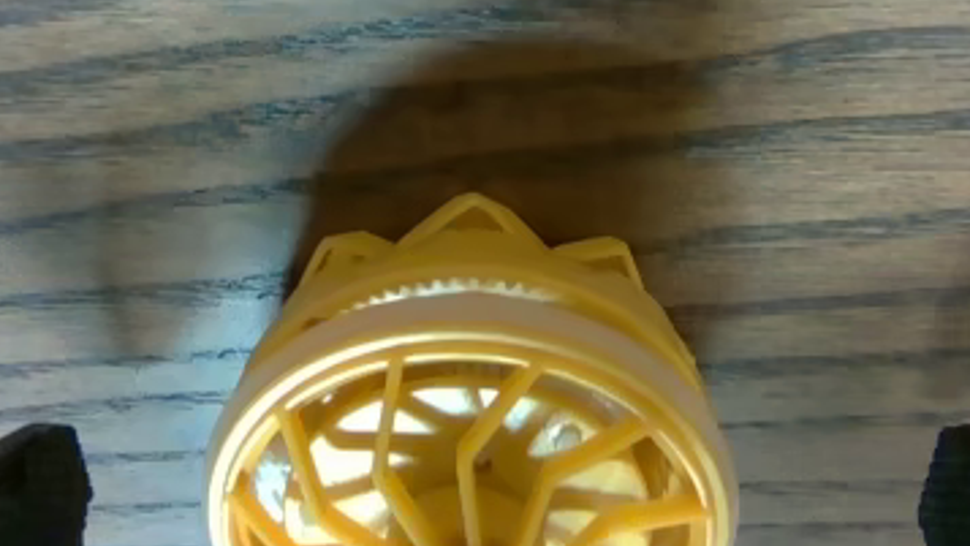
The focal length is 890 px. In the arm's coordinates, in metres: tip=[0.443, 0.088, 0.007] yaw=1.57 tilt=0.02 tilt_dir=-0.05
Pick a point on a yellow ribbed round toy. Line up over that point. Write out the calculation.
Yellow ribbed round toy: pixel (474, 495)
Where the gripper would land: (491, 393)
Gap right in the image ≈ -0.002 m
Gap up in the image ≈ 0.014 m (as if seen from straight overhead; perspective puts the point's pixel below the landing spot)
Image right, in the arm's axes = (cos(yaw), sin(yaw)) = (cos(1.57), sin(1.57)) = (0.001, 1.000)
Image up, in the arm's axes = (-sin(yaw), cos(yaw)) = (-1.000, 0.001)
Move = gap right * image right + gap up * image up = -0.002 * (0.001, 1.000) + 0.014 * (-1.000, 0.001) = (-0.014, -0.002) m
New position = tip + move = (0.443, 0.088) + (-0.014, -0.002) = (0.429, 0.086) m
Distance to move = sqrt((-0.014)^2 + (-0.002)^2) = 0.014 m
Lined up before moving (within 0.02 m)? 0.014 < 0.02, so yes
